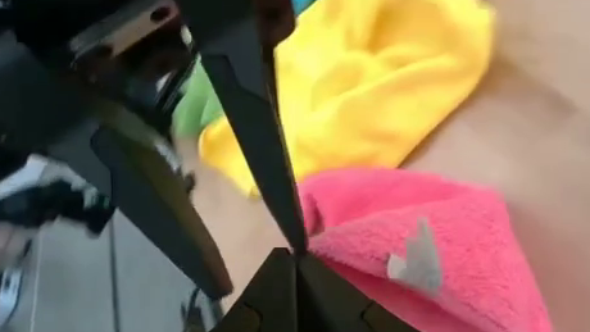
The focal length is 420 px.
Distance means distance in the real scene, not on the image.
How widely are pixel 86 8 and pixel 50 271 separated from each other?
4199mm

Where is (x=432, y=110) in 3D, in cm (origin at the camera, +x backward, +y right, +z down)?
(-31.3, 9.9, -4.0)

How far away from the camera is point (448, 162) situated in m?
0.31

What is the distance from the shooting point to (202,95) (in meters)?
0.55

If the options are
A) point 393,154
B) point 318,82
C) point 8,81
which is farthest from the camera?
point 318,82

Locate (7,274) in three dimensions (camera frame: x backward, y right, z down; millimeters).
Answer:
(-3479, -2592, 976)

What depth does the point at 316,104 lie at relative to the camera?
15.73 inches

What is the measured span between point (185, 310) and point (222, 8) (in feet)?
1.33

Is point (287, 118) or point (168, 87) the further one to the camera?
point (168, 87)

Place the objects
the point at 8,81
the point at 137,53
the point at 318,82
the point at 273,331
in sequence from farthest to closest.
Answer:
the point at 318,82 > the point at 137,53 > the point at 8,81 > the point at 273,331

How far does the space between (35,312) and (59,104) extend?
430.1 cm

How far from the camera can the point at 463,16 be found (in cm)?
30.3

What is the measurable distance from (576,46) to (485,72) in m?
0.05

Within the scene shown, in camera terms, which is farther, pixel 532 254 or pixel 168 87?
pixel 168 87

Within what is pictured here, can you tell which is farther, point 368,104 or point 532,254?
point 368,104

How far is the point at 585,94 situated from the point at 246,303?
268mm

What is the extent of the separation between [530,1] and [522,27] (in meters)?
0.02

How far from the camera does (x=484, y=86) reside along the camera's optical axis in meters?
0.31

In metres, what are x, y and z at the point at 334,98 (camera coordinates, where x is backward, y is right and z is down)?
(-0.381, 0.034, -0.060)

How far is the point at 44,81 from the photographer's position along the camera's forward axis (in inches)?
4.18

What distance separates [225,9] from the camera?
10.8 centimetres

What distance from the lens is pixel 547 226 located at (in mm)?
247

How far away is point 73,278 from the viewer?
3.09 meters
